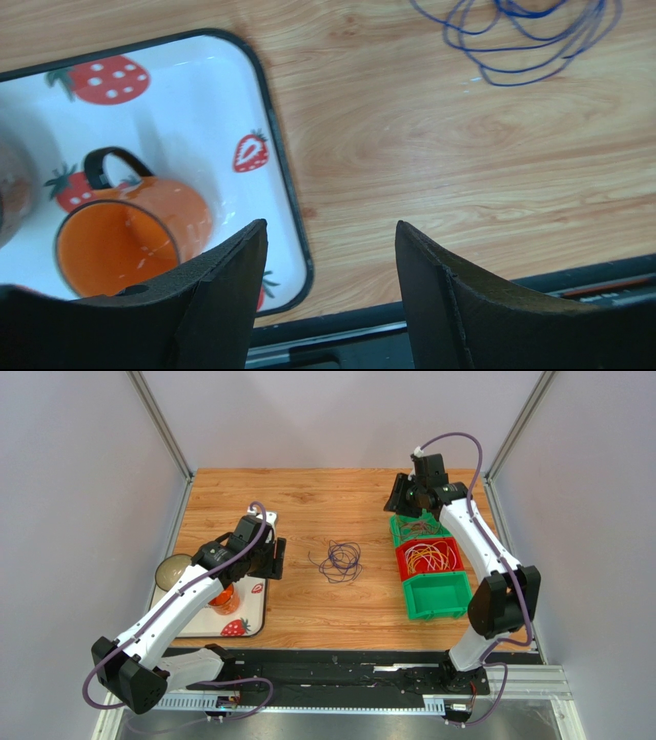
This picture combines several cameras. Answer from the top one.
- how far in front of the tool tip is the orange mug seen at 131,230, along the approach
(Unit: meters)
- about 0.083 m
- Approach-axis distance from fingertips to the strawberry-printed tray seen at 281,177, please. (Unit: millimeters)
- about 125 mm
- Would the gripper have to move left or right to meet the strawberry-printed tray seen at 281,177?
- left
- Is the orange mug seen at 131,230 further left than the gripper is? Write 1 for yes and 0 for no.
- 1
